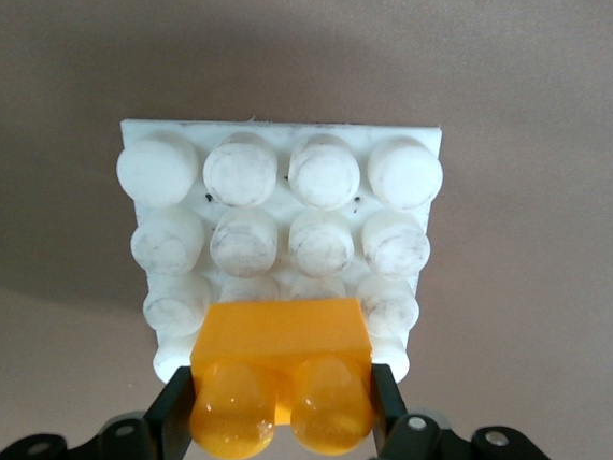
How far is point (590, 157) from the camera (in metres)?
0.183

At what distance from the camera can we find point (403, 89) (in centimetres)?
16.8

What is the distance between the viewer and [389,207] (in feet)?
0.544

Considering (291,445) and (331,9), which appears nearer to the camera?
(331,9)

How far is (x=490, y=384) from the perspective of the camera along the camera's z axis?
0.801 ft

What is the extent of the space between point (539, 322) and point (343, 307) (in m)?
0.126

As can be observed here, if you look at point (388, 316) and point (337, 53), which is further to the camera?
point (388, 316)

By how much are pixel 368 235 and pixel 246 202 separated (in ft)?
0.177

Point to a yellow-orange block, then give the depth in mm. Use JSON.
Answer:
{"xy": [281, 375], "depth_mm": 146}

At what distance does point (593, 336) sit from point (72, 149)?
281mm

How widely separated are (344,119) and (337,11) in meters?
0.041

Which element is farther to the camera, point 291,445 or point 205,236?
point 291,445

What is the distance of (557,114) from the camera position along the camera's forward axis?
0.570ft

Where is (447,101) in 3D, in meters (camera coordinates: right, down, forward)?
(0.058, -0.053, 0.170)

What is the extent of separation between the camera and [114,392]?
0.238 metres

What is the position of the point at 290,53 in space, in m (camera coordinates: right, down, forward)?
(-0.006, -0.068, 0.160)

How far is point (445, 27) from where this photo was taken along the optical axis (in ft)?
0.517

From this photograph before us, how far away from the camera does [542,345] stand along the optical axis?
0.232 meters
